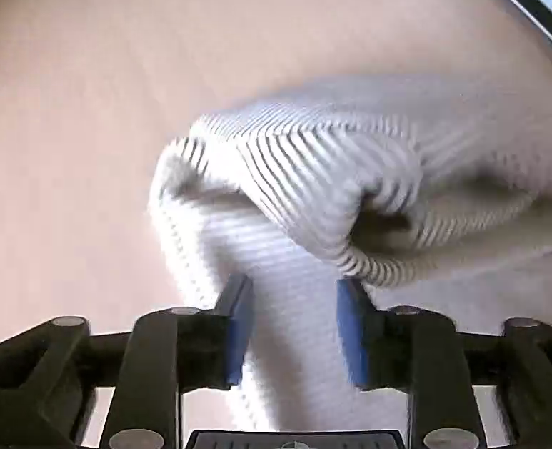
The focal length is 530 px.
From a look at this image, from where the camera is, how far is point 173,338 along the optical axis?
0.095 metres

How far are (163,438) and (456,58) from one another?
0.407 m

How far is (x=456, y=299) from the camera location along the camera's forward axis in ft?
0.818

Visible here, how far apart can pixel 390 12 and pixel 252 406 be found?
337 mm

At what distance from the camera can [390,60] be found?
368mm

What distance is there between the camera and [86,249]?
0.220 m

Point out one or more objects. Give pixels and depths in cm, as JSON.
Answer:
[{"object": "wooden desk", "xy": [42, 86], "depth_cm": 25.8}]

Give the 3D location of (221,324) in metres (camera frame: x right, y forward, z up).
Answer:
(-0.011, 0.109, -0.021)

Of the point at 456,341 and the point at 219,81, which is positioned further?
the point at 219,81

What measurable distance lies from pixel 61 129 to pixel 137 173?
0.046 m

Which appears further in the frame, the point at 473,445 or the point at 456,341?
the point at 456,341

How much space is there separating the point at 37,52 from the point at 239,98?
0.391ft

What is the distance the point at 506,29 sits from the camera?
473 millimetres

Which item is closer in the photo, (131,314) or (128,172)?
(131,314)

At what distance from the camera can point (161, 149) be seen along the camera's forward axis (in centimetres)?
26.1

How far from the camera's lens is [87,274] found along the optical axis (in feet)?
0.703

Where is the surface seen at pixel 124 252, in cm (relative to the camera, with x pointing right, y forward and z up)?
(-6.5, 22.6, -1.3)

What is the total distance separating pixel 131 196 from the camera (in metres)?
0.241
